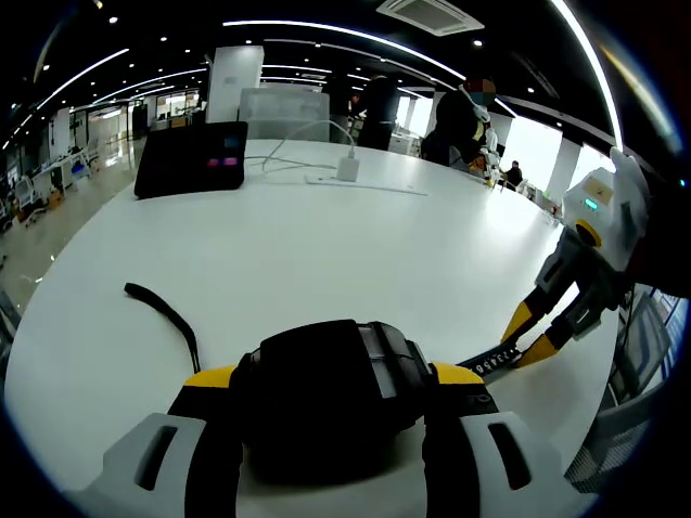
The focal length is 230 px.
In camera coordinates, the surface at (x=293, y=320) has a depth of 178 millimetres.
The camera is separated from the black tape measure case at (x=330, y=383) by 67 millimetres.
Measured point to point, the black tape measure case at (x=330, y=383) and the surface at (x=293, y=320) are 117 millimetres apart.
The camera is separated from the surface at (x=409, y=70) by 4050 millimetres.
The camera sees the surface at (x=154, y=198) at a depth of 306 millimetres.
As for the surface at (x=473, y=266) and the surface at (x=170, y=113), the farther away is the surface at (x=170, y=113).
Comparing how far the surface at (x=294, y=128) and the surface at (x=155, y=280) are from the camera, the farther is the surface at (x=294, y=128).
